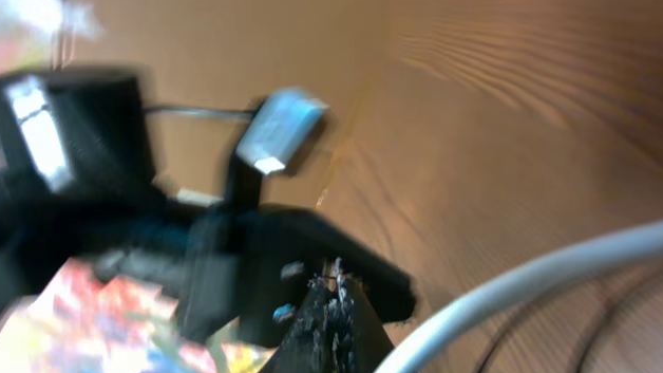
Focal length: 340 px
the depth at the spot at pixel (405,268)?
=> I'd say 455mm.
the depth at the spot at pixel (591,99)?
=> I'd say 278mm.
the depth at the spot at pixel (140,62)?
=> I'd say 672mm.
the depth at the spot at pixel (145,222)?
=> I'd say 181mm.
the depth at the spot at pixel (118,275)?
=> I'd say 180mm.
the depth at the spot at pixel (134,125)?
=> I'd say 168mm.
